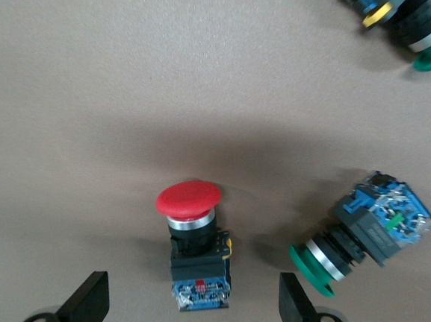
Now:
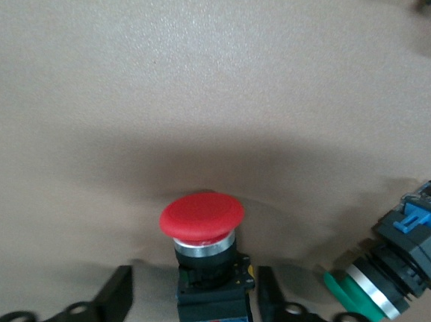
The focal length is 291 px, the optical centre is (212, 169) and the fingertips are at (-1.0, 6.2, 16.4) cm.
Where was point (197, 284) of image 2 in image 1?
[185, 251]
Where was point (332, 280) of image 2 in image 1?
[294, 251]
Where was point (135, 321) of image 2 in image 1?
[140, 283]
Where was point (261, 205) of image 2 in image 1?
[238, 190]
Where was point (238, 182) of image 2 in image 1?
[220, 172]
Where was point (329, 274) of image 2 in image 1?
[291, 246]
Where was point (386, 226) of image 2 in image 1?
[339, 208]
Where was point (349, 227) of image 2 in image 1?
[311, 209]
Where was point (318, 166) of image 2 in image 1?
[285, 159]
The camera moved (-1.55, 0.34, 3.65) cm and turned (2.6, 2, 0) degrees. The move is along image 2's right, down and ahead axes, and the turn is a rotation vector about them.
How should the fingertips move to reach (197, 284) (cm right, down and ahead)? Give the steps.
Match in image 1: (185, 251)
Lens distortion: small
With the camera's turn undone = (185, 251) rotated by (-2.6, -2, 0) degrees = (174, 266)
Shift in x = 174 - 197 = -23 px
Pixels from centre = 174 - 212 = -38 px
Depth = (focal length * move right - pixels from centre * move ahead) / shift = (291 * (-1.55) - (-38) * 3.65) / (-23) = (-451.05 - (-138.7)) / (-23) = -312.35 / (-23) = 13.6 cm
Right of the camera = (x - centre x) * depth / focal length = (197 - 212) * 13.6 / 291 = -0.7 cm
Down from the camera = (y - centre y) * depth / focal length = (284 - 169) * 13.6 / 291 = 5.4 cm
From the fingertips = (right, down, depth) - fingertips = (-0.7, 5.4, 13.6) - (-1.0, 6.2, 16.4) = (0.3, -0.8, -2.8) cm
Between the fingers? maybe
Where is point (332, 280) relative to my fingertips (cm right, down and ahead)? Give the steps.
Match in image 1: (294, 251)
Lens distortion: small
With the camera's turn undone = (294, 251) rotated by (-2.6, -2, 0) degrees = (284, 265)
Shift in x = 284 - 332 = -48 px
Pixels from centre = 284 - 212 = 72 px
Depth = (focal length * move right - pixels from centre * move ahead) / shift = (291 * (-1.55) - 72 * 3.65) / (-48) = (-451.05 - 262.8) / (-48) = -713.85 / (-48) = 14.9 cm
Right of the camera = (x - centre x) * depth / focal length = (332 - 212) * 14.9 / 291 = 6.1 cm
Down from the camera = (y - centre y) * depth / focal length = (280 - 169) * 14.9 / 291 = 5.7 cm
From the fingertips = (right, down, depth) - fingertips = (6.1, 5.7, 14.9) - (-1.0, 6.2, 16.4) = (7.1, -0.5, -1.5) cm
Between the fingers? no
